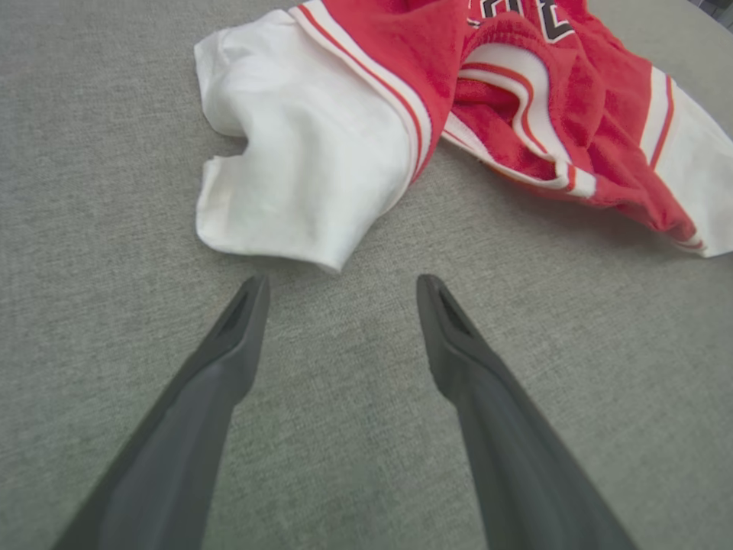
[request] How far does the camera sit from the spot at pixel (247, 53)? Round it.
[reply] 6 in
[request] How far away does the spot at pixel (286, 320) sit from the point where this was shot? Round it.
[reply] 5 in
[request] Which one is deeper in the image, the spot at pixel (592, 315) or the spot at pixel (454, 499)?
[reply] the spot at pixel (592, 315)
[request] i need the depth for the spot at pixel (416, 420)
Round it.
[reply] 5 in
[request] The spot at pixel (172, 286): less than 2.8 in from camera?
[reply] no
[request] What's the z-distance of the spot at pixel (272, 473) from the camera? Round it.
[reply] 4 in
